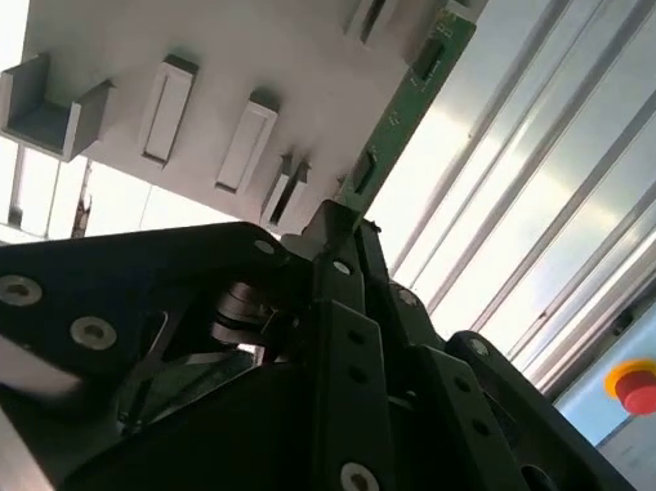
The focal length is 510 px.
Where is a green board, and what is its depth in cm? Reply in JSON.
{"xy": [450, 35], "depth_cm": 15.4}
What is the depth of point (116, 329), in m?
0.077
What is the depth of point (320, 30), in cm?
25.8
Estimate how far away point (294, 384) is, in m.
0.087
